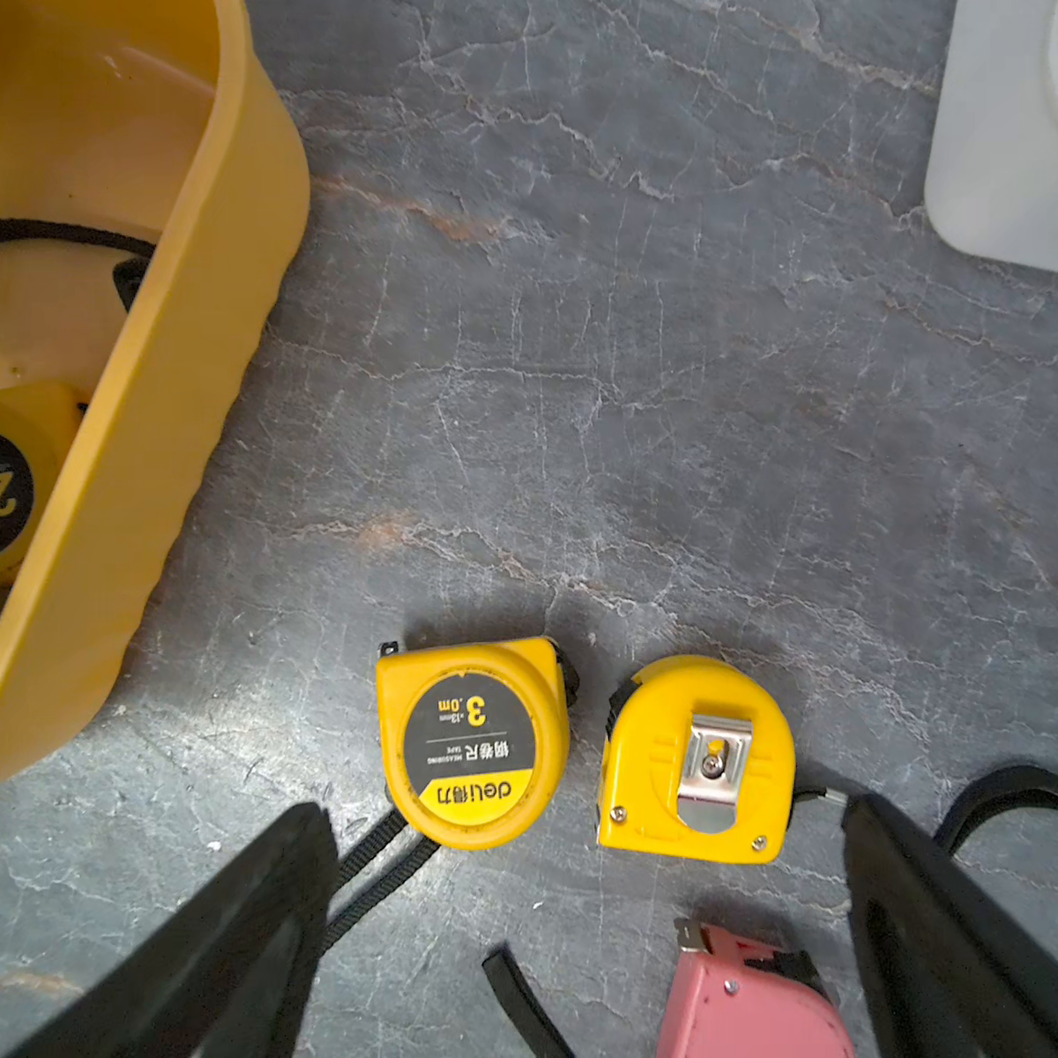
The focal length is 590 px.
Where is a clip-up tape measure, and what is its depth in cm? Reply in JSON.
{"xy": [695, 759], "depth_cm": 17.8}
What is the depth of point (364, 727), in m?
0.201
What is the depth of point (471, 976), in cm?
20.1
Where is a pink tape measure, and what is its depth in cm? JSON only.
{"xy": [748, 999], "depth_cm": 18.3}
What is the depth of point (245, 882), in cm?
7.1
